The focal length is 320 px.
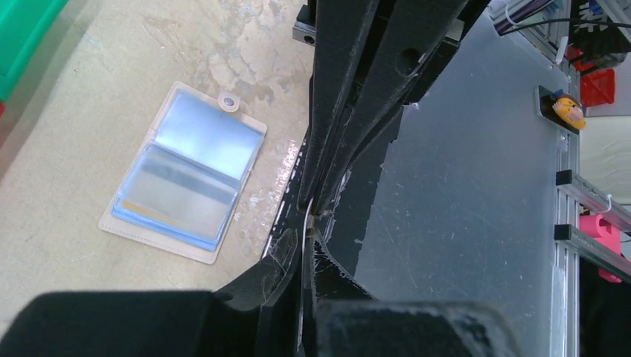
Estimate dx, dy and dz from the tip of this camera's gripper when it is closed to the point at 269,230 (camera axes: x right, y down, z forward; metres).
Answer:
(-0.046, 0.028, 0.195)

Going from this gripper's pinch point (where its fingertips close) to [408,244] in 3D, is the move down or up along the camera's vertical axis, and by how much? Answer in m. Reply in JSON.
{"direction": "down", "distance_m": 0.058}

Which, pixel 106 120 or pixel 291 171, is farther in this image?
pixel 291 171

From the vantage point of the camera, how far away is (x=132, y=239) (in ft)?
0.925

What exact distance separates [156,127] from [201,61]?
3.54 inches

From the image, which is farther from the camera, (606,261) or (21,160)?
(606,261)

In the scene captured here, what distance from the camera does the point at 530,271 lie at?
0.538 meters

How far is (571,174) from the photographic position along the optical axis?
2.017ft

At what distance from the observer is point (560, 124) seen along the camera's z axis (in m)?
0.677

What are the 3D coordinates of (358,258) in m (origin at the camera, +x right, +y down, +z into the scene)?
(0.045, 0.091, 0.378)

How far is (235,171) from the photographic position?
1.104 feet

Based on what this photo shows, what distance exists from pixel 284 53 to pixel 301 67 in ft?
0.086

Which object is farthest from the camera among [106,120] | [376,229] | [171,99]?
[376,229]

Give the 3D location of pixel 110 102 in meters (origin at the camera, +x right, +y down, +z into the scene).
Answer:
(-0.195, -0.074, 0.295)

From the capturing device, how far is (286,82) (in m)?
0.389

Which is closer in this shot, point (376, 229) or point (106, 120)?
point (106, 120)

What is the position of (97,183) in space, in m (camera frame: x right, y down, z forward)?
(-0.195, 0.001, 0.278)

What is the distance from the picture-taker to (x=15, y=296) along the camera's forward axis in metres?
0.240

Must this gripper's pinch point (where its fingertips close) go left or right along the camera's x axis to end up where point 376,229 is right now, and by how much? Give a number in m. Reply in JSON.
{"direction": "right", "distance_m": 0.079}

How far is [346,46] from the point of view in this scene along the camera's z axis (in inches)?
4.49

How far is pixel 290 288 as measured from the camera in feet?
0.272

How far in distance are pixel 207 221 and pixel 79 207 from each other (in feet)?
0.347

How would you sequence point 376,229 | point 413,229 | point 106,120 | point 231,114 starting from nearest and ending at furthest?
point 106,120 → point 231,114 → point 376,229 → point 413,229

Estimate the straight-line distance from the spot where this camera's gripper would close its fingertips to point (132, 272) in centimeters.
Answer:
21.0

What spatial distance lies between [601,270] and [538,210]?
25.9cm

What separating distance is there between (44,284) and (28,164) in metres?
0.097

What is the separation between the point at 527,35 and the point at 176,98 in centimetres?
75.1
